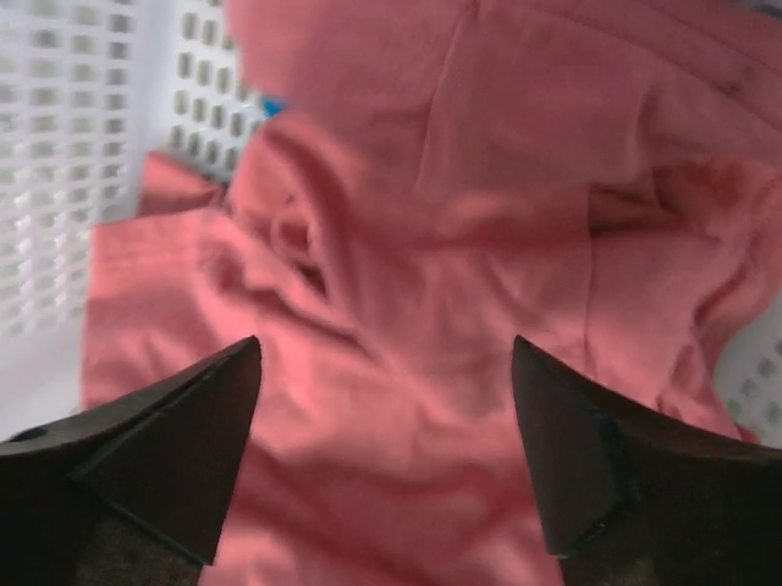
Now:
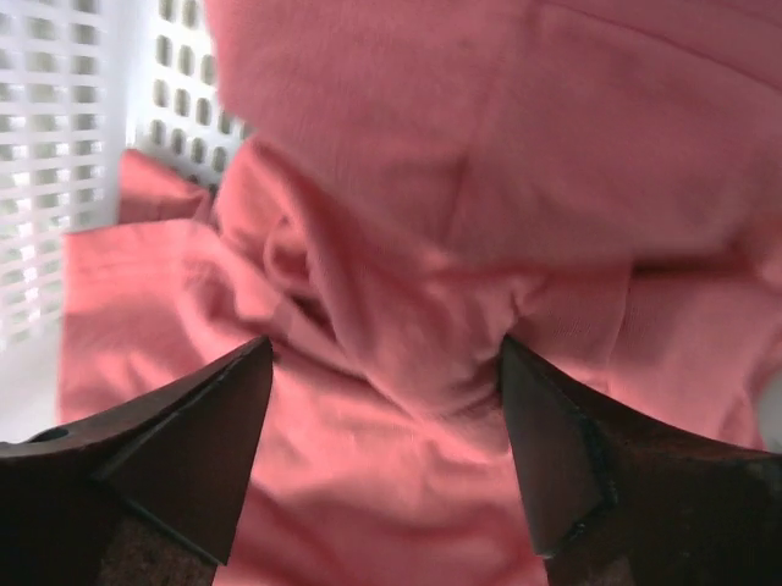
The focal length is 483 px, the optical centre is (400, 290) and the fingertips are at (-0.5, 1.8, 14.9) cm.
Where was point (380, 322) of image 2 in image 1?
[370, 288]
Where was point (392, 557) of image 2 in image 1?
[387, 512]
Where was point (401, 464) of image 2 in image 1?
[392, 421]
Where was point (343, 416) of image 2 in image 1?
[339, 374]
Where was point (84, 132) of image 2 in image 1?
[114, 135]
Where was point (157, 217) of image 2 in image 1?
[174, 210]
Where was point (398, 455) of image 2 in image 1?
[390, 413]
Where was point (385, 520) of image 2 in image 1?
[378, 475]
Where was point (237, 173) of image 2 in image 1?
[249, 160]
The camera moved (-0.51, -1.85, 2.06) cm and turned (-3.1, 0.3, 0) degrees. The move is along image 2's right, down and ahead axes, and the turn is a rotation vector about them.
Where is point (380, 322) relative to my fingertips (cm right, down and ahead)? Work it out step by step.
In image 1: (370, 288)
Lens distortion: small
With the camera's turn undone = (370, 288) rotated by (3.1, -0.3, 0) degrees = (367, 262)
Shift in y = 262 - 322 = -60 px
Pixels from centre = 262 - 290 = -28 px
Depth = (focal length * move down - pixels from centre * move ahead) / shift = (483 * (-1.85) - (-28) * 2.06) / (-60) = (-893.55 - (-57.68)) / (-60) = -835.87 / (-60) = 13.9 cm
Right of the camera = (x - centre x) * depth / focal length = (380 - 400) * 13.9 / 483 = -0.6 cm
Down from the camera = (y - centre y) * depth / focal length = (322 - 290) * 13.9 / 483 = 0.9 cm
From the fingertips = (right, down, depth) - fingertips = (-0.6, 0.9, 13.9) - (-0.5, 1.8, 14.9) = (-0.1, -0.9, -1.0) cm
Between the fingers? maybe
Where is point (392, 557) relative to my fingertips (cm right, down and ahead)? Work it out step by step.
In image 1: (387, 512)
Lens distortion: small
With the camera's turn undone = (387, 512) rotated by (3.1, -0.3, 0) degrees = (385, 481)
Shift in y = 481 - 557 = -76 px
Pixels from centre = 481 - 290 = 191 px
Depth = (focal length * move down - pixels from centre * move ahead) / shift = (483 * (-1.85) - 191 * 2.06) / (-76) = (-893.55 - 393.46) / (-76) = -1287.01 / (-76) = 16.9 cm
Right of the camera = (x - centre x) * depth / focal length = (392 - 400) * 16.9 / 483 = -0.3 cm
Down from the camera = (y - centre y) * depth / focal length = (557 - 290) * 16.9 / 483 = 9.3 cm
From the fingertips = (right, down, depth) - fingertips = (-0.3, 9.3, 16.9) - (-0.5, 1.8, 14.9) = (0.2, 7.5, 2.0) cm
Between the fingers? no
